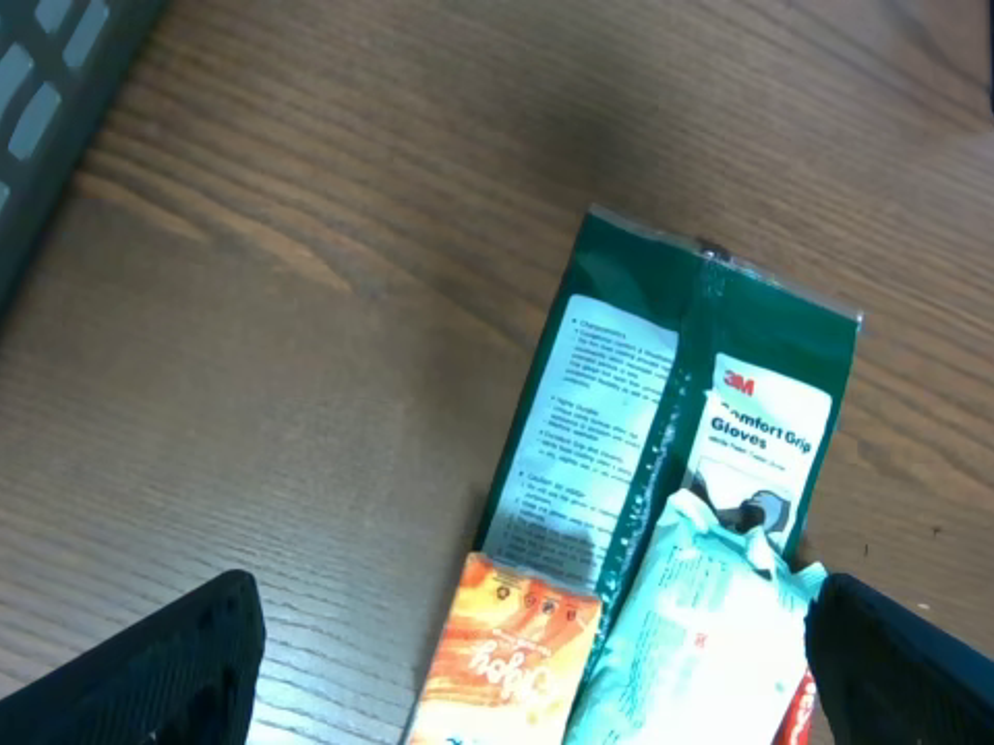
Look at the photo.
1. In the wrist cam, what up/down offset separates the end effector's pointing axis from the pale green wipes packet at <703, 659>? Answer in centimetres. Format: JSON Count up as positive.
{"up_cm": -12.9}
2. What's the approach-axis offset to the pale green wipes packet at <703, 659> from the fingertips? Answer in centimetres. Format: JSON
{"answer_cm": 10.4}
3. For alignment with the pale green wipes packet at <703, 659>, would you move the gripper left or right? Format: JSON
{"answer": "right"}
